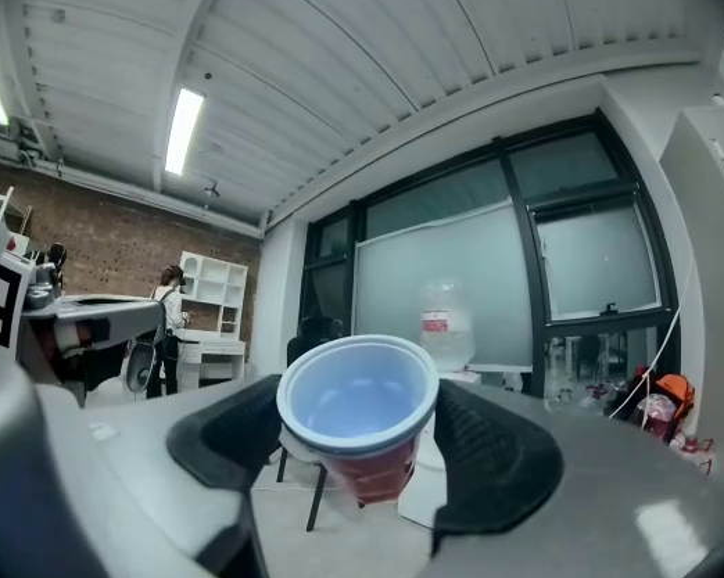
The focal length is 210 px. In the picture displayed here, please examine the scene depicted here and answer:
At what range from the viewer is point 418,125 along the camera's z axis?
1.462 metres

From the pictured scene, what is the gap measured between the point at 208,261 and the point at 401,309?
274.5 centimetres

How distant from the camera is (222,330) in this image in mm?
2776

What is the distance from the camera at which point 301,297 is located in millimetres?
2799

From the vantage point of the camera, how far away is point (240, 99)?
4.027 ft

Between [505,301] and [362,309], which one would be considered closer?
[505,301]

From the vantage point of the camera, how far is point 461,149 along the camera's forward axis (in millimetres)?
1526

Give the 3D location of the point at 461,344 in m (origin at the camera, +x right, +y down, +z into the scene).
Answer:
(0.459, 0.260, 0.910)

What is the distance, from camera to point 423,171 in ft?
6.029

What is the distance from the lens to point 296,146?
6.067 ft

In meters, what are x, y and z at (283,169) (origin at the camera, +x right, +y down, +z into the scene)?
(-0.940, -1.429, 2.193)

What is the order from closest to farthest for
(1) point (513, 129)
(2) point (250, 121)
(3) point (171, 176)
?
(1) point (513, 129)
(2) point (250, 121)
(3) point (171, 176)

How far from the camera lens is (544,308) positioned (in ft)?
3.459

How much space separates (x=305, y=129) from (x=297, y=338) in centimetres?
188.8

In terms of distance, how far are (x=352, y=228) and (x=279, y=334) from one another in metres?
1.626

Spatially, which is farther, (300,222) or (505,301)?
(300,222)

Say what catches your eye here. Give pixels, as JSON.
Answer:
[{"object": "cup", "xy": [362, 415]}]

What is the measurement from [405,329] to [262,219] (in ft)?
9.267
